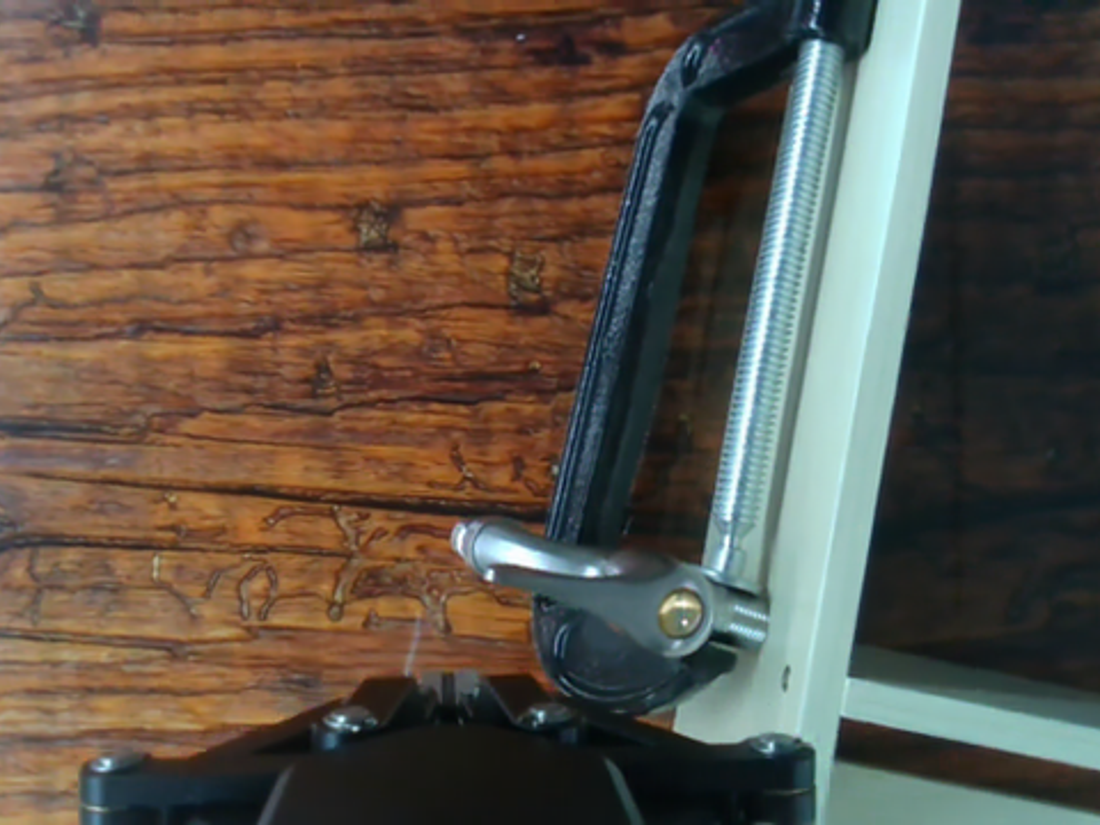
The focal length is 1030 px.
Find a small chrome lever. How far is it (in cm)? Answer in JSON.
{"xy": [642, 592], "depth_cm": 30.2}
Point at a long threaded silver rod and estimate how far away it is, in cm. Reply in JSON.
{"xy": [796, 195], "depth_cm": 36.6}
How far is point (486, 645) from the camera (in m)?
0.475
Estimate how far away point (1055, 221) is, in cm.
48.5
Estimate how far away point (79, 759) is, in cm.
47.5
